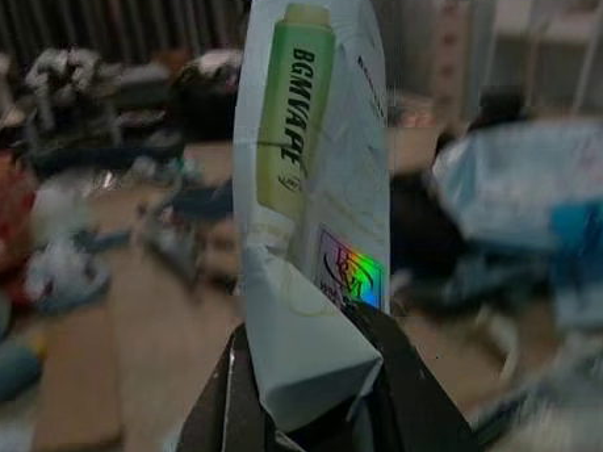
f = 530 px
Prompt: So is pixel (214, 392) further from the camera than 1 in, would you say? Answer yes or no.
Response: yes

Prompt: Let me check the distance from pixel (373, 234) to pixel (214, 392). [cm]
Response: 6.1

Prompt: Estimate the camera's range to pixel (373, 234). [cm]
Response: 12.3

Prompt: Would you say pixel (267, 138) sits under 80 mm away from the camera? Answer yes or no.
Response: no

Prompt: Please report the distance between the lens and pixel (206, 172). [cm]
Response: 62.9

